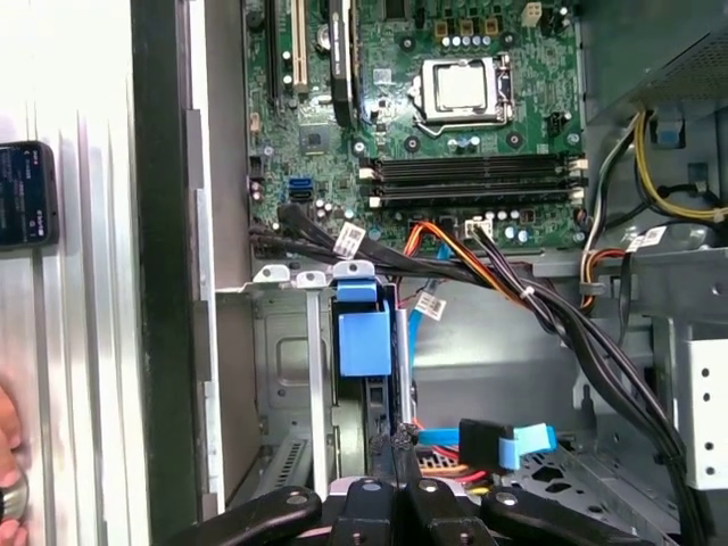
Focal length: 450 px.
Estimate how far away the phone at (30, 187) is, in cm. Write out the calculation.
Real size ≈ 7.8 cm
Opposite edges: (30, 141), (30, 246)
Size in pixels = 246 - 141 = 105 px
Depth = focal length * real size / size in pixels = 450 * 7.8 / 105 = 33.4 cm
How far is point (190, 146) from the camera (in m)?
0.175
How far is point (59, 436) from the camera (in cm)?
34.4
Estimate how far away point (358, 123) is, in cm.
32.7
